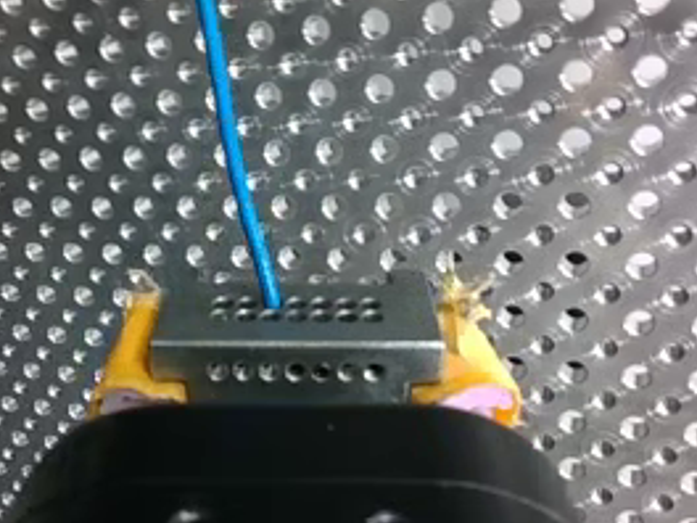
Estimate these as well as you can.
Operator: Checking: how far is the perforated table at x=632, y=159 from my camera right now? I need it in millimeters. Reply in plain English.
Robot: From the lens, the perforated table at x=632, y=159 is about 250 millimetres away.
Operator: Quick check: how far is the connector at x=291, y=355 from the perforated table at x=632, y=159? I need it in millimeters. Reply in plain English.
Robot: The connector at x=291, y=355 and the perforated table at x=632, y=159 are 172 millimetres apart.
Operator: What's farther from the viewpoint: the surface at x=524, y=389 or the connector at x=291, y=355? Reply in plain English.
Robot: Seen from the camera, of the surface at x=524, y=389 and the connector at x=291, y=355 the further one is the surface at x=524, y=389.
Operator: What depth does the camera see the surface at x=25, y=180 at? I need it in millimeters. Reply in plain English.
Robot: In this image, the depth of the surface at x=25, y=180 is roughly 328 millimetres.
Operator: distance from camera to the surface at x=72, y=48? I need it in millimeters. Reply in plain English.
Robot: The distance from the camera to the surface at x=72, y=48 comes out to 301 millimetres.
Operator: What's the camera's distance to the surface at x=595, y=405? I need it in millimeters. Reply in plain English.
Robot: Seen from the camera, the surface at x=595, y=405 lies at a depth of 286 millimetres.
Operator: The surface at x=365, y=22 is how far from the camera? I need it in millimeters. Reply in plain English.
Robot: By my estimate, the surface at x=365, y=22 is 259 millimetres from the camera.
Operator: What's the distance to the surface at x=378, y=11 from the camera position? I need it in millimeters. Reply in plain English.
Robot: In camera coordinates, the surface at x=378, y=11 has a depth of 257 millimetres.
